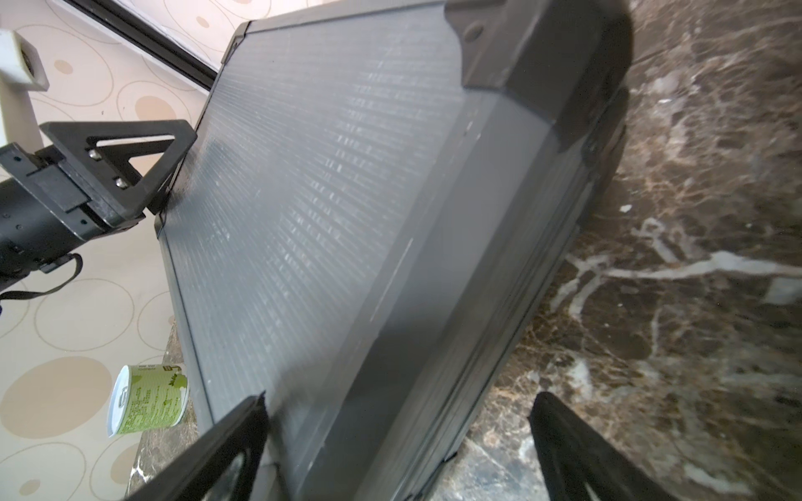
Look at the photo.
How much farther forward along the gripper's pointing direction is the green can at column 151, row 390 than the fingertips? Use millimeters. 171 millimeters
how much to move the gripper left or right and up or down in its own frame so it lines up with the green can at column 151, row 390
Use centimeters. 30.7 centimeters to the left, then 21.2 centimeters down
